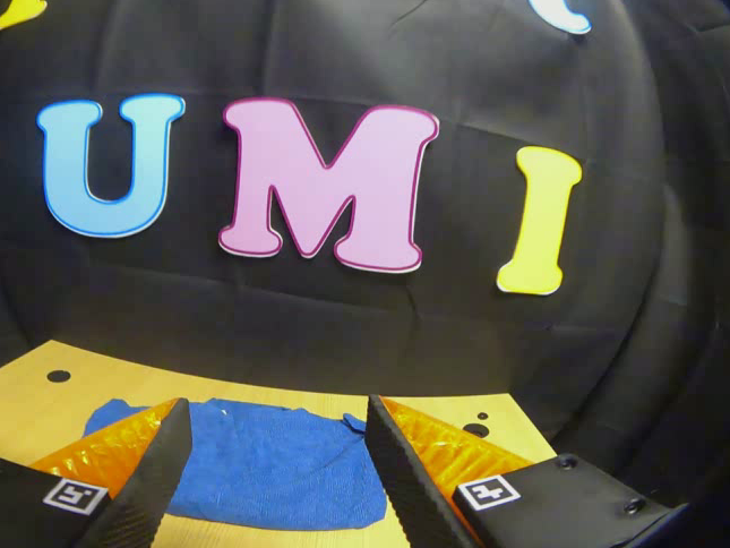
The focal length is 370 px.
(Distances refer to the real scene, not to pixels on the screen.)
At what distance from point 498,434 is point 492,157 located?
0.596 m

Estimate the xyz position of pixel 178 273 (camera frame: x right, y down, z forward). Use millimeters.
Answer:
(-360, 3, 640)

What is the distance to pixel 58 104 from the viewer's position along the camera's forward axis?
456 millimetres

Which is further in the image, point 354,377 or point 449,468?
point 354,377

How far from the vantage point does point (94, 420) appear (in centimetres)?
45.9

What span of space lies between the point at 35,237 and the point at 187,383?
0.515 m

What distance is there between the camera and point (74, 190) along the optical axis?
0.532m

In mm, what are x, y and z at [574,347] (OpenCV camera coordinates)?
(522, 203, 765)

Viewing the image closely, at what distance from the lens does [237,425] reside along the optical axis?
56.1 centimetres

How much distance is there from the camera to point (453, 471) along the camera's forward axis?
9.7 cm

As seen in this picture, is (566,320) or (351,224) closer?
(351,224)

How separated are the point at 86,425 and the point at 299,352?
445 mm

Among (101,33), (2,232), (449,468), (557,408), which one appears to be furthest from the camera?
(557,408)

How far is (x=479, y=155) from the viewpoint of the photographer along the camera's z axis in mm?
614

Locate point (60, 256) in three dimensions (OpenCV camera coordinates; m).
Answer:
(-0.647, -0.032, 0.582)

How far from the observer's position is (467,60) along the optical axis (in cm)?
56.2

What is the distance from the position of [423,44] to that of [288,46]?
9.94 inches

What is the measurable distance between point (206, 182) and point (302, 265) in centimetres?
24.7

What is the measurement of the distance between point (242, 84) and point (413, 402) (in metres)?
0.795

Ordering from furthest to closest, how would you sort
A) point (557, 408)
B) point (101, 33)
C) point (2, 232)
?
point (557, 408) → point (2, 232) → point (101, 33)

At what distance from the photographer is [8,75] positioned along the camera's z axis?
0.393m

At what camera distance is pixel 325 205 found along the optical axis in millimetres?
618
